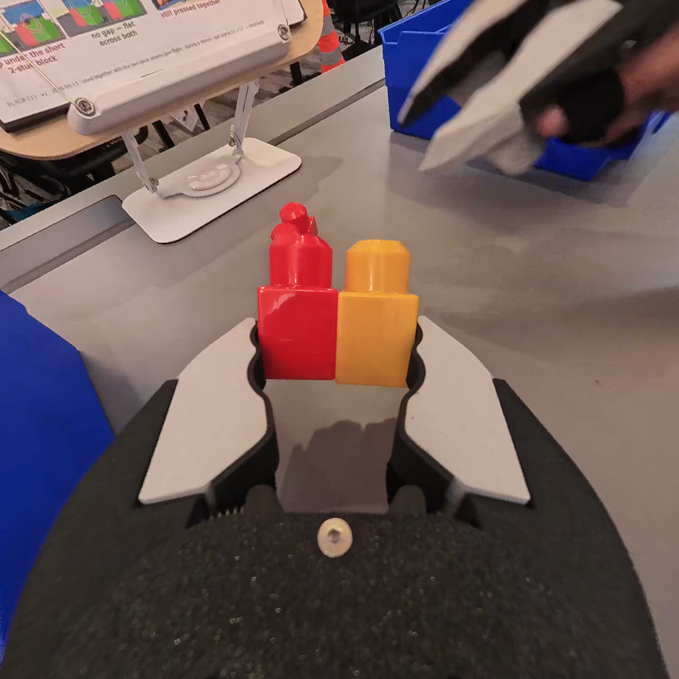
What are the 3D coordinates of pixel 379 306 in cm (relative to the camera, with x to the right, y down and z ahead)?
(1.5, -1.3, 11.0)

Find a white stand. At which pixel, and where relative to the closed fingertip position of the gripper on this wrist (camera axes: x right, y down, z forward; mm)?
[220, 191], offset (-156, -186, 233)

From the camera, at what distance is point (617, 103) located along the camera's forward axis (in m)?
0.136

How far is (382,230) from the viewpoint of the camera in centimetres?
29.6

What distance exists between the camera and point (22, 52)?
204mm

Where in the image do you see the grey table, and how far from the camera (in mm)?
(514, 330), 211 mm

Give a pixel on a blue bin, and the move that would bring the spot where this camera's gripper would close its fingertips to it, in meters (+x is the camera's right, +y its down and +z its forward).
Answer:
(573, 158), offset (0.235, -0.172, 0.142)

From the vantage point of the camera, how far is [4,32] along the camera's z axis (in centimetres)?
19.8

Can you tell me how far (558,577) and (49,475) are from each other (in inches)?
6.92

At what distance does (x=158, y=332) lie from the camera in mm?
262

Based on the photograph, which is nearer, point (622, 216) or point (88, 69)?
point (88, 69)

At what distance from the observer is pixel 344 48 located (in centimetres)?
291.4

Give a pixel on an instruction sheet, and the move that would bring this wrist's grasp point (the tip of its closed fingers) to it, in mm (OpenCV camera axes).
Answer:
(147, 47), offset (-157, -230, 91)

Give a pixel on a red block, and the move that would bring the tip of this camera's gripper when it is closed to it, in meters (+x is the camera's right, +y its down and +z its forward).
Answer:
(297, 330), offset (-0.016, 0.006, -0.030)

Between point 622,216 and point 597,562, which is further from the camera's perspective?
point 622,216

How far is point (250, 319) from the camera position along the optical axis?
120mm

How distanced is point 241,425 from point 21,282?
0.448 metres

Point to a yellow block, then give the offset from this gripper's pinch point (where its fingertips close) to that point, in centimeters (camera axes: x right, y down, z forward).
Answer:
[375, 338], offset (1.5, 0.9, -3.0)

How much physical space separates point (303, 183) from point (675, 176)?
0.387 metres

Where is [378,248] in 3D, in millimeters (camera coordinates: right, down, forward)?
(15, -35, 110)

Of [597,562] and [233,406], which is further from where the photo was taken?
[233,406]

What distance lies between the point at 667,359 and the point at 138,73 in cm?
44.6

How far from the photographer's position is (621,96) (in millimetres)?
134
